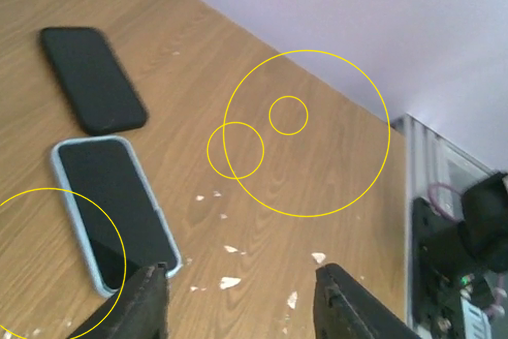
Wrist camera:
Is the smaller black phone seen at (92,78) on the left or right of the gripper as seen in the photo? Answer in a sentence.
From the hand's current position, the smaller black phone seen at (92,78) is to the left.
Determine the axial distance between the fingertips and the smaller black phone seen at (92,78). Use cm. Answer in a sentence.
The axial distance from the jaws to the smaller black phone seen at (92,78) is 35.5 cm.
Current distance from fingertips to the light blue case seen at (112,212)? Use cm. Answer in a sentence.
Distance from the claw tips to the light blue case seen at (112,212) is estimated at 28.3 cm.
